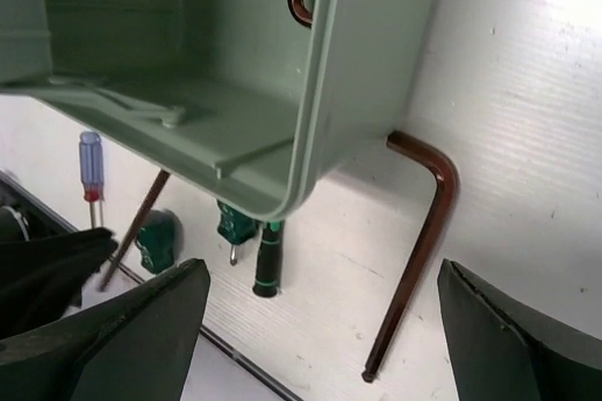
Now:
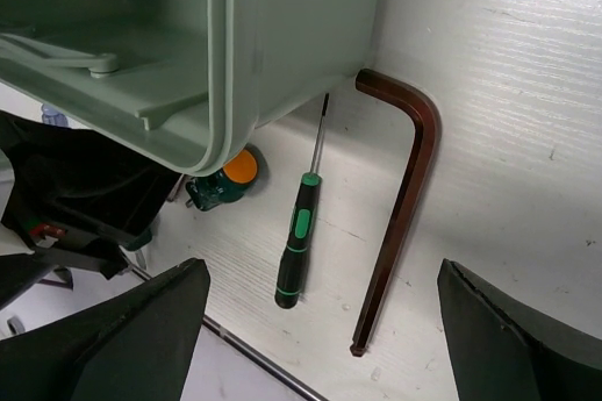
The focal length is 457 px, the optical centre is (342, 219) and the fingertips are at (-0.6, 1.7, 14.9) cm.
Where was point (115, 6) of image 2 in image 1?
[169, 58]
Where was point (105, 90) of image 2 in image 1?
[175, 138]
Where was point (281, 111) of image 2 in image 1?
[335, 165]
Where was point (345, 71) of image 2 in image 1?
[381, 134]
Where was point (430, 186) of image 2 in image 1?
[447, 234]
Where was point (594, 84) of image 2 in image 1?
[590, 159]
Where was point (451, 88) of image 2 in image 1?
[469, 153]
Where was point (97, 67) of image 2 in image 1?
[169, 119]
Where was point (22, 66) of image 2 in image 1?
[103, 114]
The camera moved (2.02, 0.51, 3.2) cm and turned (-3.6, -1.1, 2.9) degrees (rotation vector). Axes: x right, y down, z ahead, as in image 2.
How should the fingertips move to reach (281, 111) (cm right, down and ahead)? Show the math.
Match in image 1: (335, 165)
Lens distortion: small
Corrected for the turn = (335, 165) rotated by (3.6, 1.1, -2.9) degrees = (340, 136)
Parallax in x = 340 - 281 = 59 px
Pixels from centre = 340 - 342 = -2 px
Depth = (focal length · move right - pixels from centre · move ahead) / parallax = (457 · 2.02 - (-2) · 3.2) / 59 = (923.14 - (-6.4)) / 59 = 929.54 / 59 = 15.8 cm
Right of the camera = (x - centre x) · depth / focal length = (281 - 342) · 15.8 / 457 = -2.1 cm
Down from the camera = (y - centre y) · depth / focal length = (111 - 219) · 15.8 / 457 = -3.7 cm
From the fingertips = (right, down, depth) - fingertips = (-2.1, -3.7, 15.8) - (-0.6, 1.7, 14.9) = (-1.5, -5.4, 0.9) cm
Between the fingers? no
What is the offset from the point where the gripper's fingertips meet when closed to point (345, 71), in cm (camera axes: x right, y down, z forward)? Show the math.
Match in image 1: (381, 134)
Lens distortion: small
Corrected for the turn = (381, 134) rotated by (3.6, 1.1, -2.9) degrees = (385, 102)
Parallax in x = 385 - 345 = 40 px
Pixels from centre = 385 - 342 = 43 px
Depth = (focal length · move right - pixels from centre · move ahead) / parallax = (457 · 2.02 - 43 · 3.2) / 40 = (923.14 - 137.6) / 40 = 785.54 / 40 = 19.6 cm
Right of the camera = (x - centre x) · depth / focal length = (345 - 342) · 19.6 / 457 = 0.1 cm
Down from the camera = (y - centre y) · depth / focal length = (71 - 219) · 19.6 / 457 = -6.3 cm
From the fingertips = (right, down, depth) - fingertips = (0.1, -6.3, 19.6) - (-0.6, 1.7, 14.9) = (0.7, -8.0, 4.7) cm
Between the fingers? no
